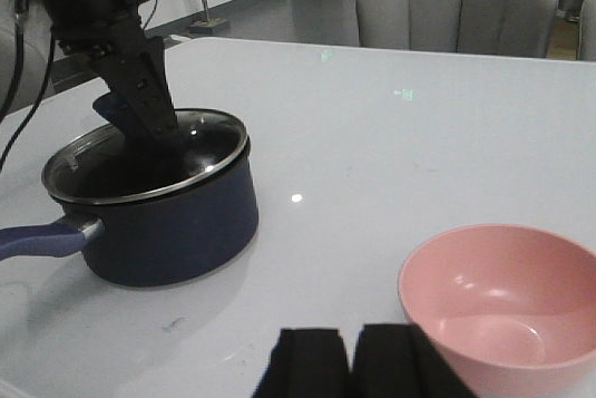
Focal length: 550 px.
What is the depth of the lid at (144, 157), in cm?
43.4
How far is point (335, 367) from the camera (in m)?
0.09
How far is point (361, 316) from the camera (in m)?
0.42
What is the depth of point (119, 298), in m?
0.45
